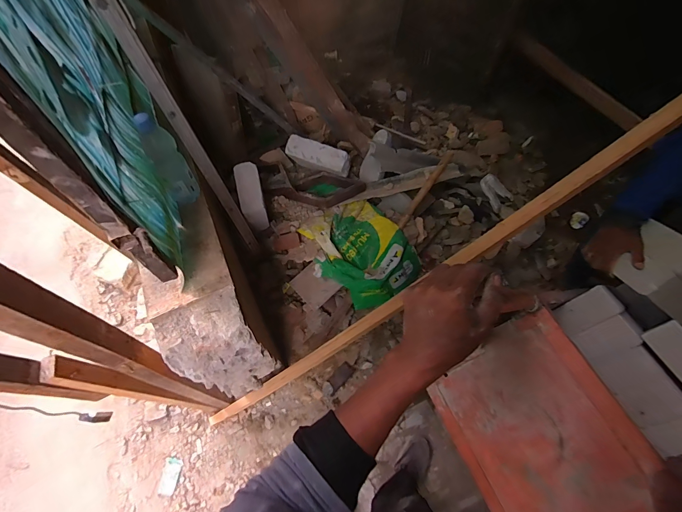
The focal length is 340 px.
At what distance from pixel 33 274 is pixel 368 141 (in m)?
1.679

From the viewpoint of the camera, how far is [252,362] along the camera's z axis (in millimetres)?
852

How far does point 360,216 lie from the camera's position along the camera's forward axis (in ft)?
4.194

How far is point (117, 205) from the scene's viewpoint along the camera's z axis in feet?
1.584

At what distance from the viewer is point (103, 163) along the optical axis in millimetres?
512

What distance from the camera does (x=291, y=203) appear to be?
1243 millimetres

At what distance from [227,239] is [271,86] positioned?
57.4 centimetres

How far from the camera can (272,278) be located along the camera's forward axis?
1273 millimetres

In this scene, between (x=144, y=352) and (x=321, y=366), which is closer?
(x=144, y=352)

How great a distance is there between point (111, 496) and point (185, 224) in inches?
47.03

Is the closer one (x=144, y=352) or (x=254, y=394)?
(x=144, y=352)

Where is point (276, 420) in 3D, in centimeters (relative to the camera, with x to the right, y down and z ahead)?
(-26.0, 65.8, 135.9)

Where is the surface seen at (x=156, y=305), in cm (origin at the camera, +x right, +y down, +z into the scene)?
(-39.3, 10.4, 72.1)

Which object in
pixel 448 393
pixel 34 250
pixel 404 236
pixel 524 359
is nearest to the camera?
pixel 524 359

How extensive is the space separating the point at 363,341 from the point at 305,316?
0.290m

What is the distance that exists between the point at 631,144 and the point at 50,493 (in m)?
2.090

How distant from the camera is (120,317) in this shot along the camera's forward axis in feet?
5.405

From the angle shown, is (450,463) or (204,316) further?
(450,463)

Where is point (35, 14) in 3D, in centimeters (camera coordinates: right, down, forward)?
(-42.4, -33.5, 47.2)

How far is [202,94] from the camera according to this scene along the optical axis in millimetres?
1176

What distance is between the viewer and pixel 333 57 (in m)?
2.356

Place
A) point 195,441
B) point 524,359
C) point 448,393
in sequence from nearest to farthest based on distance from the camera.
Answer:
1. point 524,359
2. point 448,393
3. point 195,441

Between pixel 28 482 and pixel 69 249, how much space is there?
102.3 centimetres
